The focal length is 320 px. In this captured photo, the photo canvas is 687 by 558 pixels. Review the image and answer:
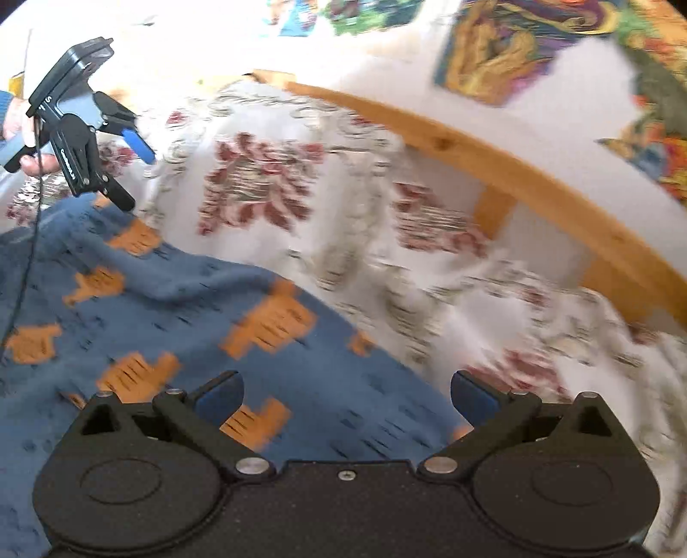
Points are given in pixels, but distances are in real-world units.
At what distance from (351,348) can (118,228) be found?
0.29m

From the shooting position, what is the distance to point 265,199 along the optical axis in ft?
1.02

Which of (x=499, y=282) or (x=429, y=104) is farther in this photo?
(x=429, y=104)

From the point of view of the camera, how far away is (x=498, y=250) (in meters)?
0.41

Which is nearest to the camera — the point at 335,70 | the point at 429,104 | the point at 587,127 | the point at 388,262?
the point at 388,262

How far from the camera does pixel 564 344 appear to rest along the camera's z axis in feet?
0.85

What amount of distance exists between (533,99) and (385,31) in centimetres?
29.7

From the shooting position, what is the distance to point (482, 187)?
409 mm

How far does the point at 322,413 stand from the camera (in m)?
0.22

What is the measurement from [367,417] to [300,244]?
176 mm

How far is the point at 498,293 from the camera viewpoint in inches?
11.40

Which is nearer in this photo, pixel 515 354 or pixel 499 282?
pixel 515 354

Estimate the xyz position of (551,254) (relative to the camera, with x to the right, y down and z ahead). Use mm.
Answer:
(281, -58, 377)

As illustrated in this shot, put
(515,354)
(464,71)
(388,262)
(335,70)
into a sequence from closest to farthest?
(515,354), (388,262), (464,71), (335,70)

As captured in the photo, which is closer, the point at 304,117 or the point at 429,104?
the point at 304,117

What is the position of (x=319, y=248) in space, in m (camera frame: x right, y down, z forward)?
(-0.028, -0.048, 0.314)

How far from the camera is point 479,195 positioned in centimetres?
41.6

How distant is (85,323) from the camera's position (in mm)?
224

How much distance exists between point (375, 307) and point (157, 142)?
0.35 m

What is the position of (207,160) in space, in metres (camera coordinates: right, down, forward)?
(-0.165, -0.161, 0.329)

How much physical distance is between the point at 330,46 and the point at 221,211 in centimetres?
49.1

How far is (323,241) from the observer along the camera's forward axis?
31.9cm

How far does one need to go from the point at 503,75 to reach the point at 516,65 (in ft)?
0.10
